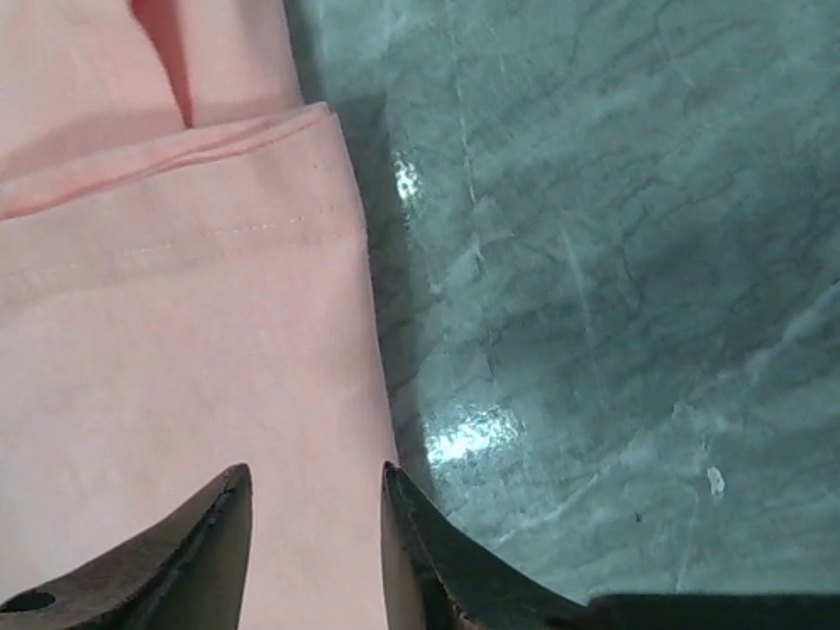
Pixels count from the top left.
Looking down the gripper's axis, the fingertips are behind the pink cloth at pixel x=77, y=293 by 6.4 cm.
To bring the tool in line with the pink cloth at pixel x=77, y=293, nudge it left.
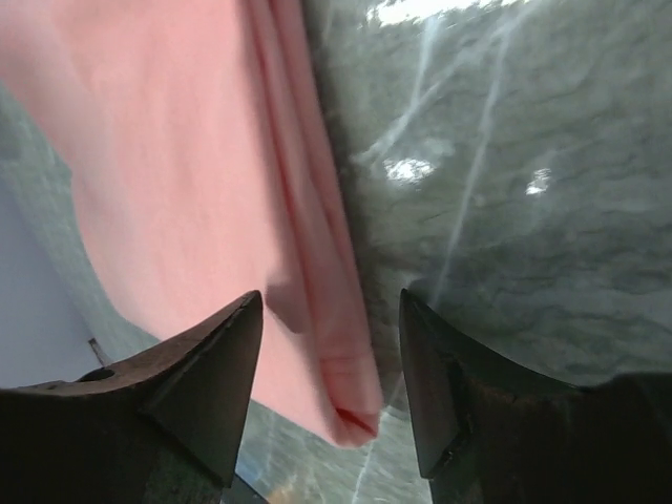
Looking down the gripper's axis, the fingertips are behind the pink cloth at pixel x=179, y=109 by 5.1 cm.
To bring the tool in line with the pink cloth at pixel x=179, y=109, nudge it left.
